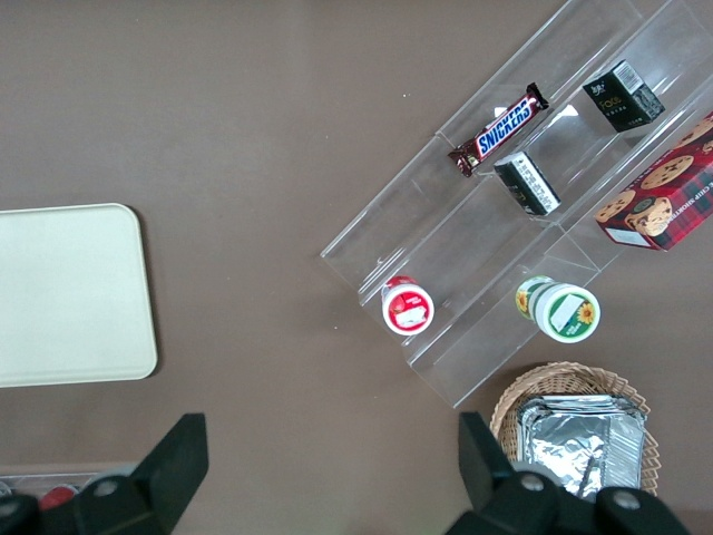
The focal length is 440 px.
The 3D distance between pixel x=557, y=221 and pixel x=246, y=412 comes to 19.8 in.
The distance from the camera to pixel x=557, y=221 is 19.8 in.
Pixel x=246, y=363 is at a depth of 25.6 in.
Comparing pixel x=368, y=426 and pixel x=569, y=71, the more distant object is pixel x=368, y=426.
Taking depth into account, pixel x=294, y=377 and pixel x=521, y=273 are 14.1 in apart.
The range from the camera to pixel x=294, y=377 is 25.7 in.
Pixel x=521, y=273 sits 24.0 in from the camera.
